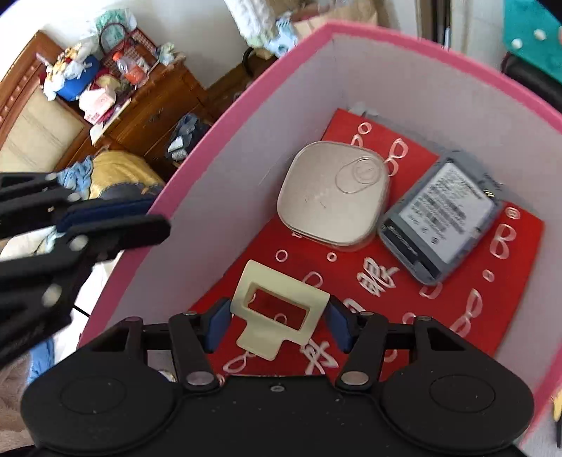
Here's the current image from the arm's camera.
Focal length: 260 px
Q: Guess how far the spot at (193, 207) is from the lens.
[A] 0.15 m
[B] 0.35 m
[C] 0.10 m
[D] 0.23 m
A: A
Q: Which is further into the scene, the spot at (364, 174) or the spot at (192, 54)?
[A] the spot at (364, 174)
[B] the spot at (192, 54)
A: B
Q: Tell me the distance from the camera to the spot at (218, 43).
[A] 0.69 m
[B] 1.04 m
A: B
Q: How far does the camera sit from the spot at (210, 172)?
[A] 0.26 m
[B] 0.15 m
[C] 0.05 m
[D] 0.08 m
A: B
Q: depth of the spot at (69, 291) relative to the spot at (314, 412), how much more
[A] 0.09 m
[B] 0.06 m
[C] 0.02 m
[D] 0.04 m
A: D
Q: distance from the spot at (192, 54) to the spot at (314, 412)?
[A] 2.52 m
[B] 1.46 m
A: B
